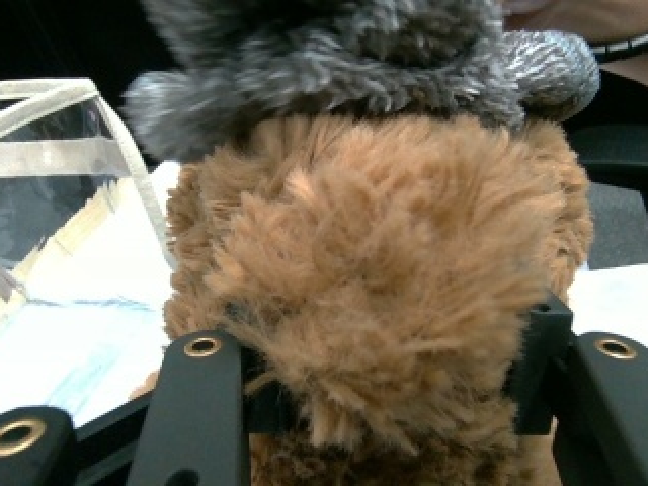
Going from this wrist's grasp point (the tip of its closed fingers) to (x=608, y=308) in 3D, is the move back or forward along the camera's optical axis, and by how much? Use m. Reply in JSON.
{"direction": "forward", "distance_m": 0.188}

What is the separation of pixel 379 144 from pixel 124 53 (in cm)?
158.1

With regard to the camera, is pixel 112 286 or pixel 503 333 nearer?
pixel 503 333

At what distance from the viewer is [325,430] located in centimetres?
7.1

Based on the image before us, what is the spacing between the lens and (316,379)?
0.072 m

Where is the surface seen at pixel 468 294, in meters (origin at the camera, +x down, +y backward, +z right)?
(0.009, -0.072, 0.024)

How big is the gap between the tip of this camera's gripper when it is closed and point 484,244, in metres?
0.042

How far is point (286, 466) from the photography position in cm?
8.3

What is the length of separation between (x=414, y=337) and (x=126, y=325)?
36.2 cm

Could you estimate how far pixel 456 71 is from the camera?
0.285ft

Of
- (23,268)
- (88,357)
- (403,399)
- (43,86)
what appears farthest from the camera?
(23,268)

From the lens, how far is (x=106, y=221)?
510 mm

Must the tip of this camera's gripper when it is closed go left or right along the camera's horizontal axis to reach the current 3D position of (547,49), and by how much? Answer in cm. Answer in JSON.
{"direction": "right", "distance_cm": 5.2}

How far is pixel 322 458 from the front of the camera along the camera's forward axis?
8.1 cm

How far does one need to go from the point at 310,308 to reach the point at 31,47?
1.657 m

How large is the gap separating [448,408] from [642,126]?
459 mm

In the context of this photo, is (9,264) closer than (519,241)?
No

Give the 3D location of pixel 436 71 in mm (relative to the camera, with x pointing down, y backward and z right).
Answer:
(-32, -82, 21)

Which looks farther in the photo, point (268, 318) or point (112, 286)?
point (112, 286)

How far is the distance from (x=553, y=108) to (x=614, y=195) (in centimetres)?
144.4

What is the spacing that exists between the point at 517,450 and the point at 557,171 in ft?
0.232

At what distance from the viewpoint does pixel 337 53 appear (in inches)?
3.76

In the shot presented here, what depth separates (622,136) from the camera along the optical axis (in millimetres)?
396

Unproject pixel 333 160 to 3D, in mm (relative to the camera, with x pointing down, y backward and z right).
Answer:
(-15, -81, 2)

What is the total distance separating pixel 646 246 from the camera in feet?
3.702

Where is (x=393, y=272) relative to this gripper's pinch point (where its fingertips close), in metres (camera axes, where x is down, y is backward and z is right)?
(-0.003, 0.039, -0.003)

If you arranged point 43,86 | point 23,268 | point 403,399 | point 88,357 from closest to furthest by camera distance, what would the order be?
point 403,399 → point 43,86 → point 88,357 → point 23,268
